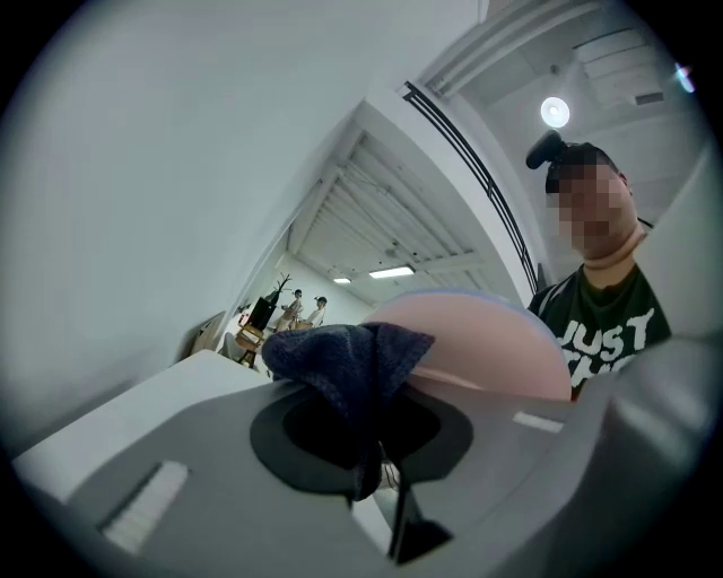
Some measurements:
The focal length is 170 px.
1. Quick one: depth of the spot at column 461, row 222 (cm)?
About 135 centimetres
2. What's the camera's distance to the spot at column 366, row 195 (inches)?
About 78 inches
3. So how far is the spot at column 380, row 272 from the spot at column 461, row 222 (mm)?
About 1871 millimetres
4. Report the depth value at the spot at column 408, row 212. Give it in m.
About 1.91 metres
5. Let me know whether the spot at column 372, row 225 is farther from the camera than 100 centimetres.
Yes
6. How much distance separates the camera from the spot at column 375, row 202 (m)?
About 2.02 metres
